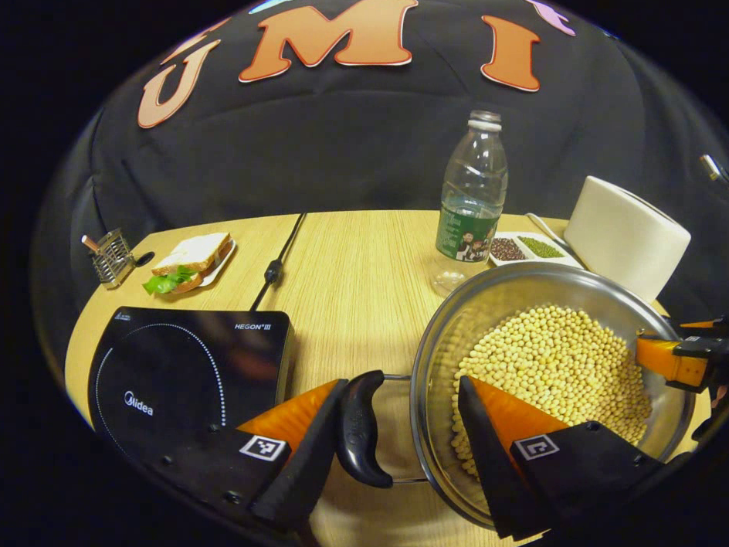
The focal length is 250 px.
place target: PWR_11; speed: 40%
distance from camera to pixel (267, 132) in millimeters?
402 millimeters.

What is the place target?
PWR_11

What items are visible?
Pot of beans, induction cooker, sandwich, plastic bottle, white appliance, divided dish, wire holder, letters

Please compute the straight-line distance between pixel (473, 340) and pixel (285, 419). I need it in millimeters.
168 millimeters.

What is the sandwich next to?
The sandwich is on the table next to the wire holder, just behind the black cooker.

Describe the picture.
A robot gripper is at the handle of a metal pot of yellow beans on a wooden table, with an induction cooker, a sandwich, a bottle and a white appliance around it.

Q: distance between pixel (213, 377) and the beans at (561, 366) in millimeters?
294 millimeters.

